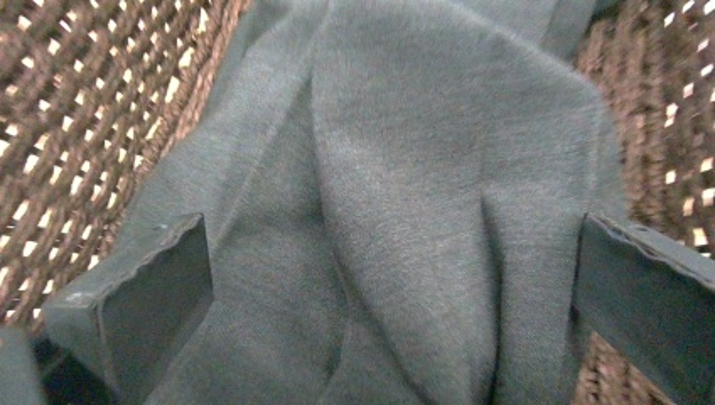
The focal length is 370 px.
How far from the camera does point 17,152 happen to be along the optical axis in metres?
0.14

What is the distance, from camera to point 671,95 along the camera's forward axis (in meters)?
0.18

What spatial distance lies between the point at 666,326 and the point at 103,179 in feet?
0.70

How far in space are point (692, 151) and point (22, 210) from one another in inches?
11.30

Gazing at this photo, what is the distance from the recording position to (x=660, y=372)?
6.6cm

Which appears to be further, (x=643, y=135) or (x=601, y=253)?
(x=643, y=135)

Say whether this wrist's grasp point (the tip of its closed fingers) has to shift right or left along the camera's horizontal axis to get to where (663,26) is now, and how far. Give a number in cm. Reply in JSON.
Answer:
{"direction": "right", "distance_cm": 15.2}

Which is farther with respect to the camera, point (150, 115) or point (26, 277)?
point (150, 115)

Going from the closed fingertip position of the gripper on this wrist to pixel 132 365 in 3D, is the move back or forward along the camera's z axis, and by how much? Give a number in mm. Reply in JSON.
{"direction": "back", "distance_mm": 51}

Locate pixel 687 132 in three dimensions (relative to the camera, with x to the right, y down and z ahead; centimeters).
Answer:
(15.5, -3.3, 17.1)

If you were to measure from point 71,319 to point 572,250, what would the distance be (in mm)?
98

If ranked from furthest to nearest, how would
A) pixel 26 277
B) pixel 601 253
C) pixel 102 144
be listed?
pixel 102 144 → pixel 26 277 → pixel 601 253

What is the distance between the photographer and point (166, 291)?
0.07 metres

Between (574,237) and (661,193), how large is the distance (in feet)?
0.39

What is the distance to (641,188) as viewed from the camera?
0.17 m

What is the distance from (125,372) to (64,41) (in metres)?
0.15

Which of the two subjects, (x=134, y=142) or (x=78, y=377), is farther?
(x=134, y=142)

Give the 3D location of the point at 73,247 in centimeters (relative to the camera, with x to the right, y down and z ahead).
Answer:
(-12.8, 2.0, 16.5)

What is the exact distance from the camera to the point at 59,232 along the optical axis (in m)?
0.16

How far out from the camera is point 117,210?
18.6 centimetres

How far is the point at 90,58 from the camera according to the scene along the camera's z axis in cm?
15.9

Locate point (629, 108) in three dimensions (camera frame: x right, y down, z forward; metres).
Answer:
(0.135, -0.046, 0.180)

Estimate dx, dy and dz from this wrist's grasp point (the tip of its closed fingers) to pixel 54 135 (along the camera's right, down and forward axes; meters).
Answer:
(-0.132, -0.034, 0.036)

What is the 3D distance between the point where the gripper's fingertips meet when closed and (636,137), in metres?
0.14

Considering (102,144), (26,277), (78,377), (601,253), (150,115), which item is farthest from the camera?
(150,115)

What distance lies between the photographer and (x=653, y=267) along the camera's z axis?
0.07 meters

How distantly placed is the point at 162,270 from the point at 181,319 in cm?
1.2
